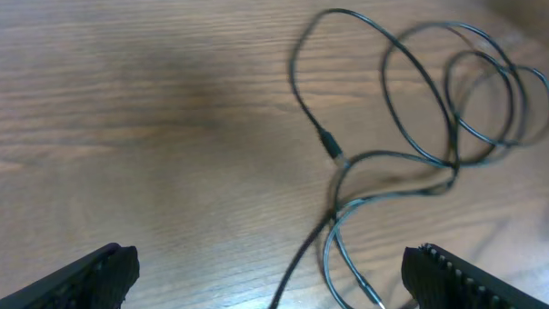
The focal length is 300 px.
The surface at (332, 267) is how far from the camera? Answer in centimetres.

Around 28.8 centimetres

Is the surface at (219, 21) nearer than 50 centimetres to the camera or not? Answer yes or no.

Yes

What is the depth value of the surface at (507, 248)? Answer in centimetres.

Around 33.8 centimetres

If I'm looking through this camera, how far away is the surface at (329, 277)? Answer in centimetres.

Around 27.7 centimetres

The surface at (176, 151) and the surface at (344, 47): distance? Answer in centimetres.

Around 23.2 centimetres

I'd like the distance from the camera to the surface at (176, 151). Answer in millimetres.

Around 284 millimetres

